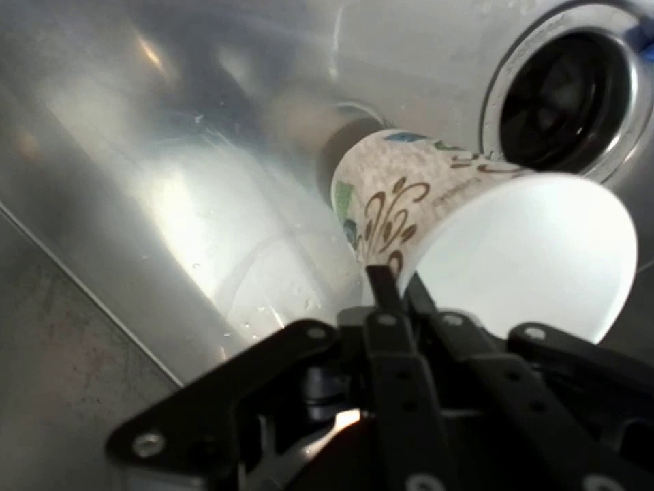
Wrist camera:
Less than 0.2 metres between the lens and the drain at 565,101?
No
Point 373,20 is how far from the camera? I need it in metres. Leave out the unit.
0.243
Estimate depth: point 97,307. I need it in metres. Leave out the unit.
0.261
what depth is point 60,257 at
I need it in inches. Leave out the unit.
9.7
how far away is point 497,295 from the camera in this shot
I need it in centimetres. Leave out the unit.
21.5
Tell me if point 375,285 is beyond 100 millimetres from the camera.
Yes
